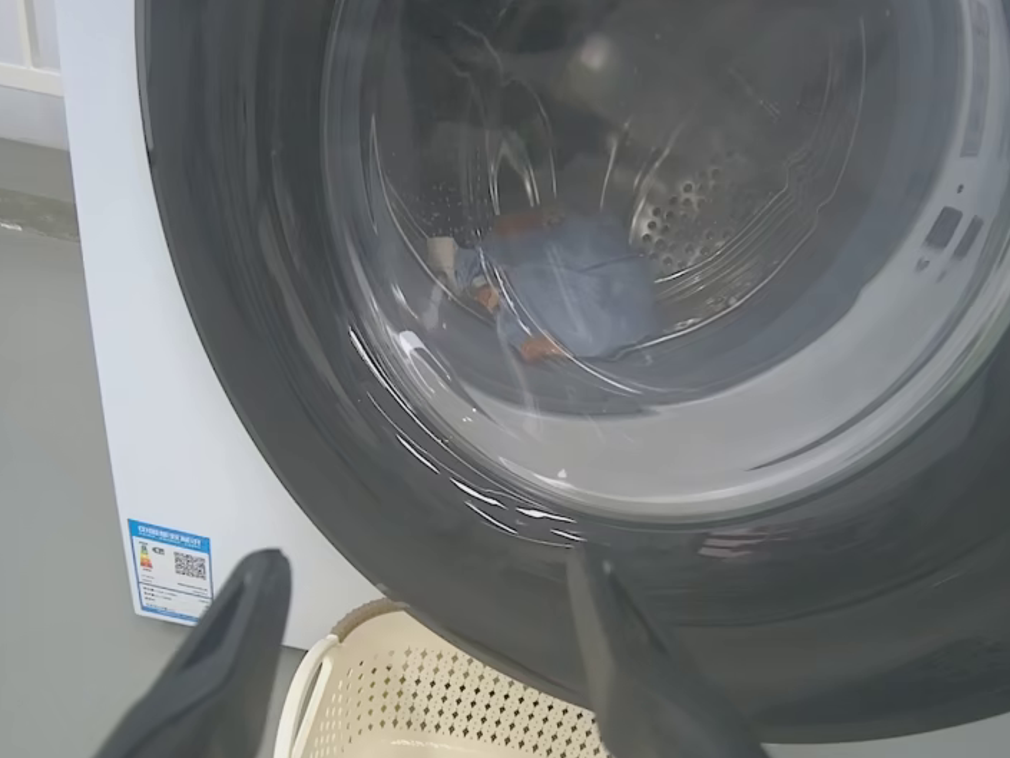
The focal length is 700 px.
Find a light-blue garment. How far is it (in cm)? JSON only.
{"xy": [568, 264], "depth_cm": 48.4}
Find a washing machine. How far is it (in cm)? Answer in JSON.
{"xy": [727, 371], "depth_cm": 43.6}
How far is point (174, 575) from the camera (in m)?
0.568
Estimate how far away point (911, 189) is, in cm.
37.0
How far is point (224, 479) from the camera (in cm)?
50.2
